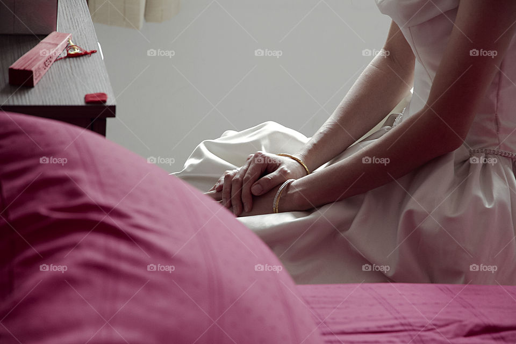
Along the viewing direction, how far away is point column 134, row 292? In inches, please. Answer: I'd say 27.3 inches.
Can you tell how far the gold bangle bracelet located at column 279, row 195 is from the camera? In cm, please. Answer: 119.8 centimeters or so.
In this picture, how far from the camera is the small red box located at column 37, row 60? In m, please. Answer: 1.113 meters, roughly.
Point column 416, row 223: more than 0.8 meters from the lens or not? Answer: Yes.
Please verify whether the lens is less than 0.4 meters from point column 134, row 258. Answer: No.
